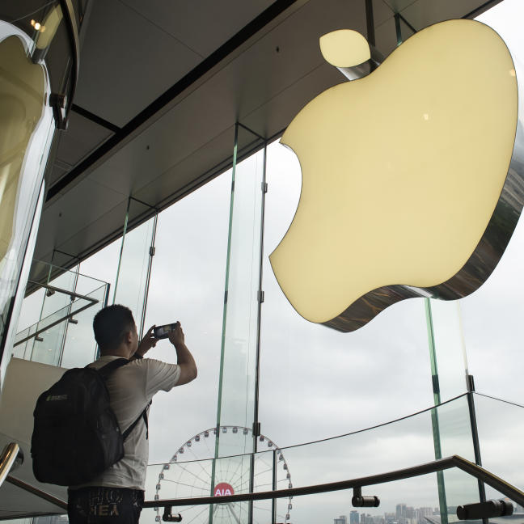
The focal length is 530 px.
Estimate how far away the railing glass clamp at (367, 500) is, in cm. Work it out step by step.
Endpoints: (351, 500), (380, 500)
Physical size ≈ 11.4 cm
Size in the image = 380 - 351 = 29 px
Distance = focal length × physical size / size in the image = 530 × 11.4 / 29 = 208.3 cm
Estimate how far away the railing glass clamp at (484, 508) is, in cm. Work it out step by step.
Endpoints: (456, 514), (513, 506)
Physical size ≈ 17.0 cm
Size in the image = √((513 - 456)² + (514 - 506)²) = 58 px
Distance = focal length × physical size / size in the image = 530 × 17.0 / 58 = 155.3 cm
